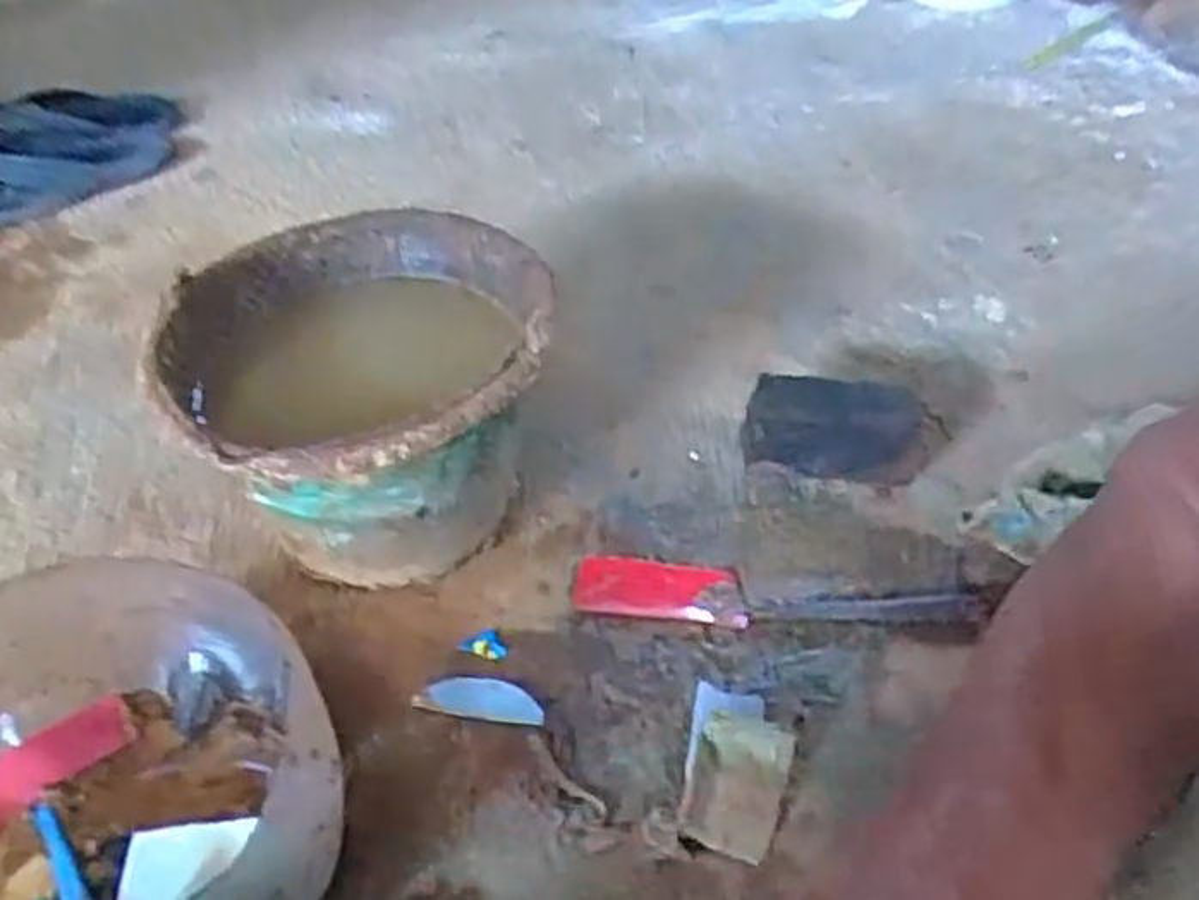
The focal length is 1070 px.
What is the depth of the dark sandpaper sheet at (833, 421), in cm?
76.6
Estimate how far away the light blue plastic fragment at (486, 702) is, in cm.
63.6
